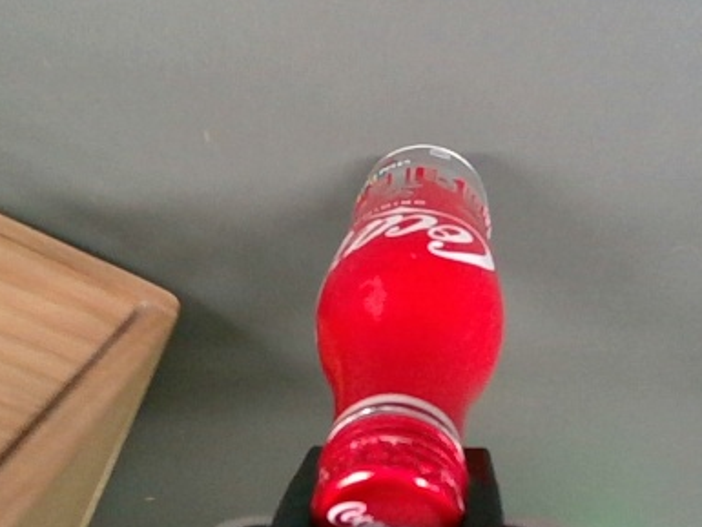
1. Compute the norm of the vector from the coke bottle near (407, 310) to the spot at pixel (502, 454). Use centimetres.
I get 25.3 cm.
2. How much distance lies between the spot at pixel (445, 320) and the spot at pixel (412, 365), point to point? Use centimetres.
Estimated: 1.7 cm.
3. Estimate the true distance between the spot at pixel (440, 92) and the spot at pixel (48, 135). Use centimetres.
Around 18.2 cm.
